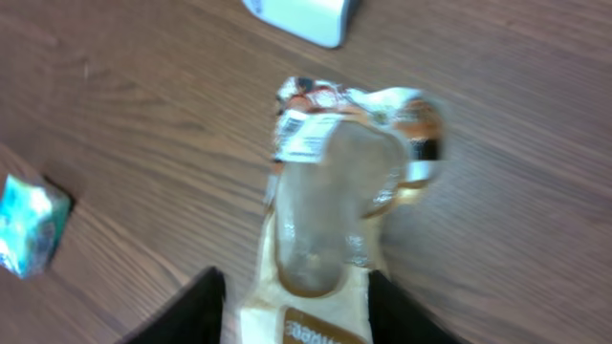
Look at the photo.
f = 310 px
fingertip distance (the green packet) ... 28.5 cm
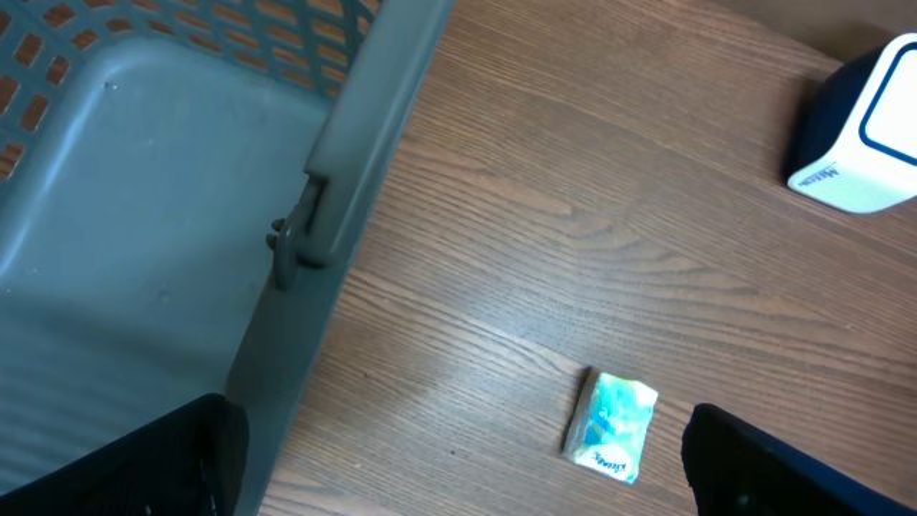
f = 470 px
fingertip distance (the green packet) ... 29.4 cm
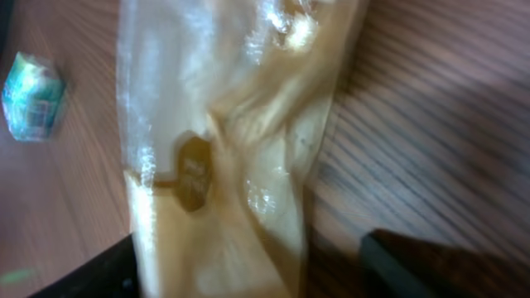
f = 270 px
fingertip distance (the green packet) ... 28.1 cm
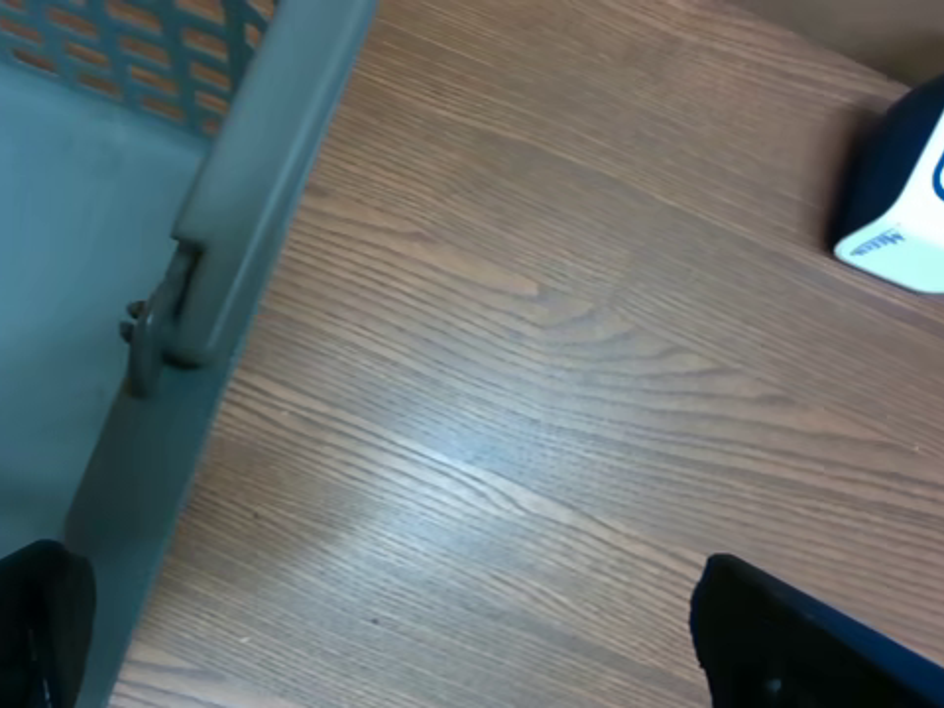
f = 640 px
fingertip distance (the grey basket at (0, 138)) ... 39.5 cm
